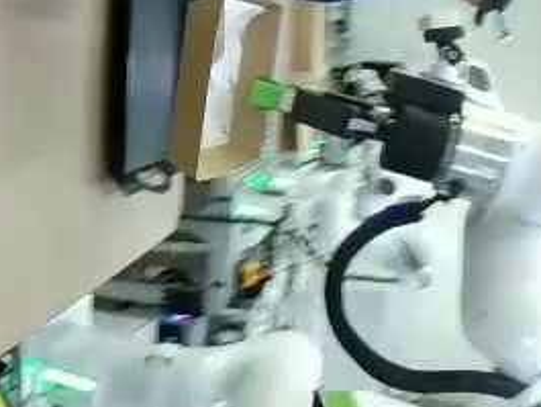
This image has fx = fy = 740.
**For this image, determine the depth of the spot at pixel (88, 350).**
Around 1043 mm.

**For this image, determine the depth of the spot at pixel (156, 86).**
Around 983 mm.

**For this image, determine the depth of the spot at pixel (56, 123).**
Around 706 mm.

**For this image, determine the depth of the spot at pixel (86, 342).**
Around 1062 mm.

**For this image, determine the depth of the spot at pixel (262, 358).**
Around 1044 mm.

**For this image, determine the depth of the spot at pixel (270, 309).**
Around 2930 mm.

